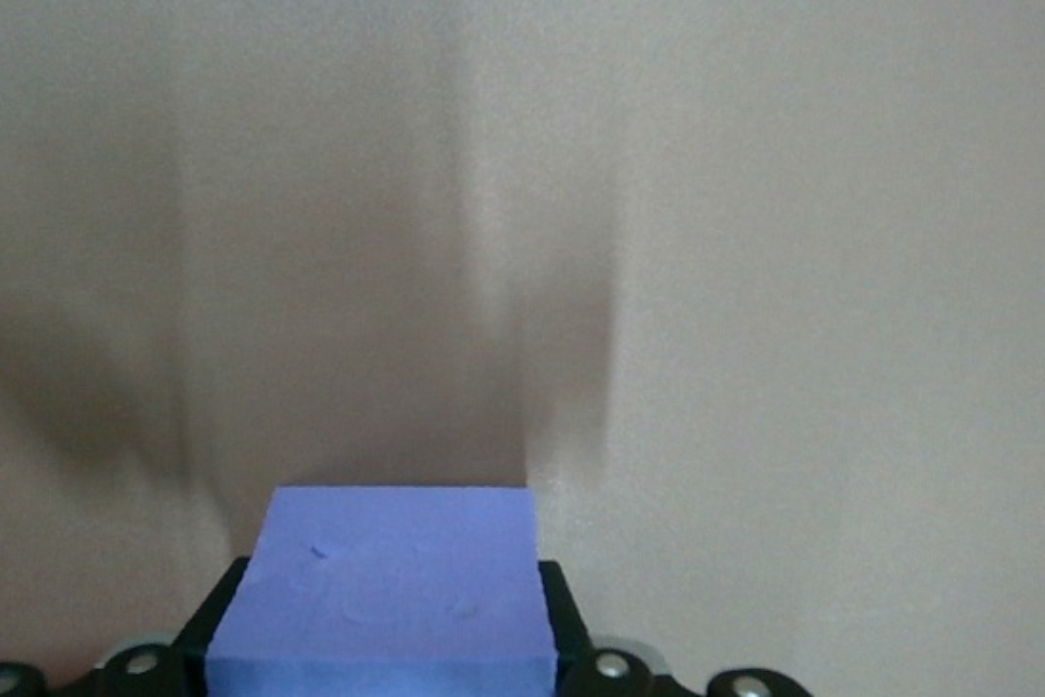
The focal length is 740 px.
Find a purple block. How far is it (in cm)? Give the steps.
Location: (383, 650)
Edge pixels: (214, 639), (552, 639)
Apparent size = 552 - 214 = 338 px
Actual size ~ 5.5 cm
Distance from the camera = focal length * actual size / apparent size = 740 * 5.5 / 338 = 12.0 cm
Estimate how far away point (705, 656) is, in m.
0.188
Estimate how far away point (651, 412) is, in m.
0.170
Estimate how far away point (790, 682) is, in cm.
10.7
